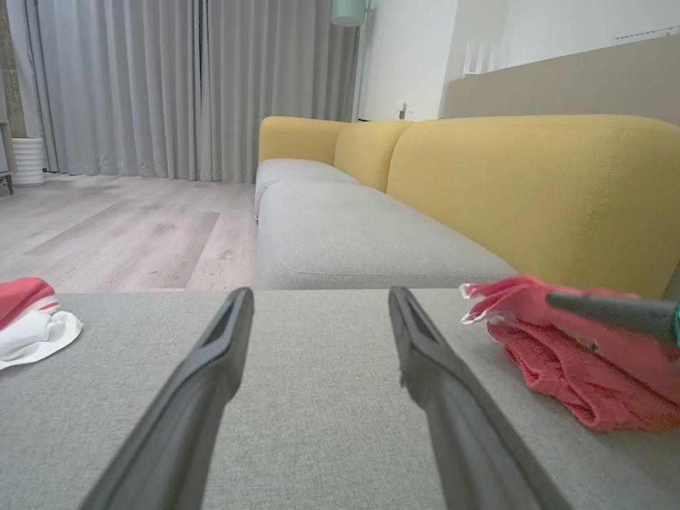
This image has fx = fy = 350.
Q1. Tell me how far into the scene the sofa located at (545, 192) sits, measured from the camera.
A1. It's roughly 31.2 in from the lens.

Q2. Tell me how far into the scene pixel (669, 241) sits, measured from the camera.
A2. It's roughly 28.3 in from the lens.

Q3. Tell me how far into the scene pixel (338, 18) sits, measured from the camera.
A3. It's roughly 117.0 in from the lens.

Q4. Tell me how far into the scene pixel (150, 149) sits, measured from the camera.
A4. It's roughly 132.1 in from the lens.

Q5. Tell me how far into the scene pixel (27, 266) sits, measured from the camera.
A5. It's roughly 50.1 in from the lens.

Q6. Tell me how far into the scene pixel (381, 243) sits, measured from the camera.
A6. It's roughly 30.2 in from the lens.

